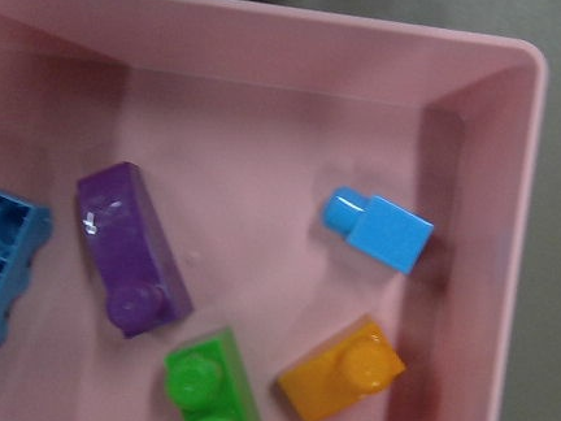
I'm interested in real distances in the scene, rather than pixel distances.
<question>How much is the distance from the spot at column 556, row 406 to the spot at column 149, row 335? Tell me briefly.</question>
<answer>Looks like 24.5 centimetres.</answer>
<question>How far does the box wall at column 499, row 294 lie from the point of view of this shot? Answer in a sentence.</question>
<answer>The box wall at column 499, row 294 sits about 26.0 centimetres away.</answer>
